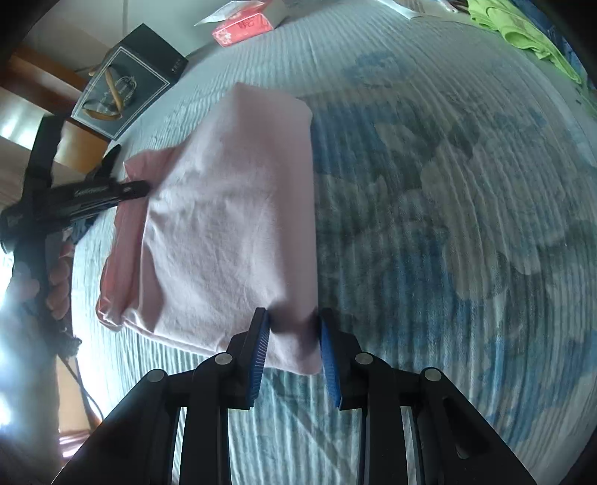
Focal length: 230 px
the spot at pixel (156, 291) z-depth (inches): 6.8
sensor-to-pale blue bed cover at (447, 223) distance (inches): 4.4
dist the pink garment at (231, 208) to the spot at pixel (400, 373) (inches): 5.2
the pink garment at (231, 208) observed depth (inches): 5.7
larger camera distance the spot at pixel (155, 312) or the spot at pixel (466, 380): spot at pixel (155, 312)
